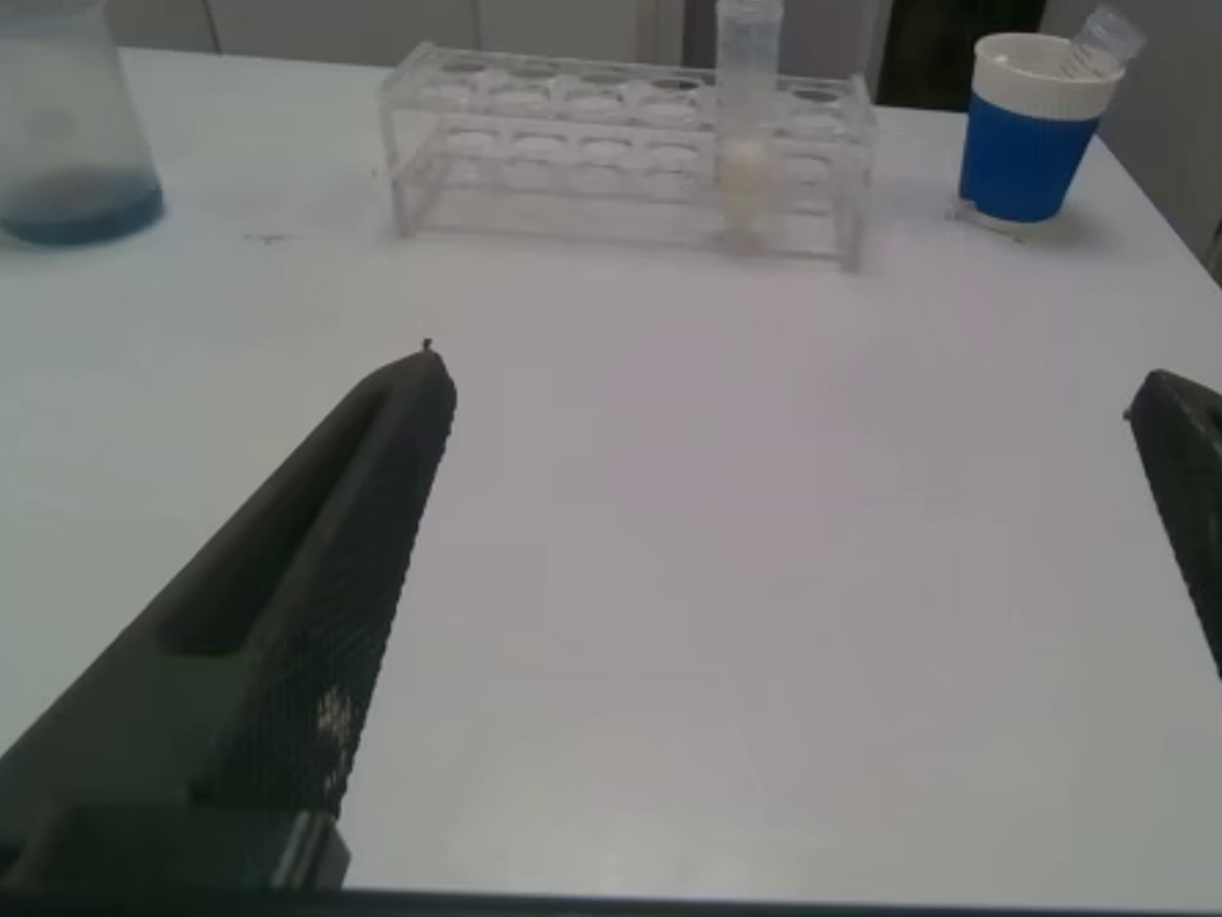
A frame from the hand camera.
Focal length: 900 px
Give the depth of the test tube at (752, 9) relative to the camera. Roughly 404mm from the viewpoint.
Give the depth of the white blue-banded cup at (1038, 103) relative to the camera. Roughly 453mm from the viewpoint.
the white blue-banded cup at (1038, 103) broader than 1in yes
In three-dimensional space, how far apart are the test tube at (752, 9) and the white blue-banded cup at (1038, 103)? Around 158mm.
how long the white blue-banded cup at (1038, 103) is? I'd say 102mm.
